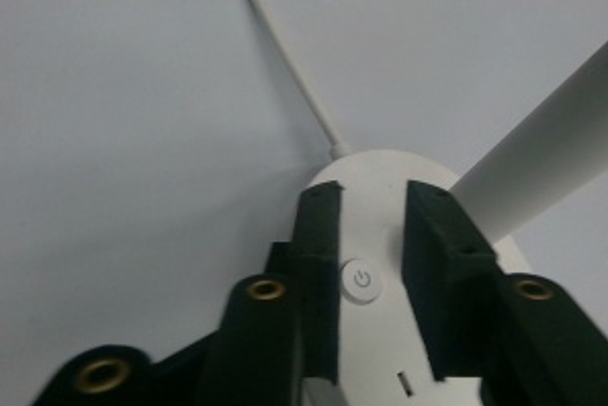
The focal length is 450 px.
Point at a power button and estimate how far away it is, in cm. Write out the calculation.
Position in the image: (359, 277)
Endpoints: (362, 261), (362, 304)
Apparent size = 304 - 261 = 43 px
Physical size ~ 1.5 cm
Distance from the camera = focal length * physical size / apparent size = 450 * 1.5 / 43 = 15.7 cm
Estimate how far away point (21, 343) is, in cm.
14.3
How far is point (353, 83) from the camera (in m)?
0.252
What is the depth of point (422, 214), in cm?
9.4
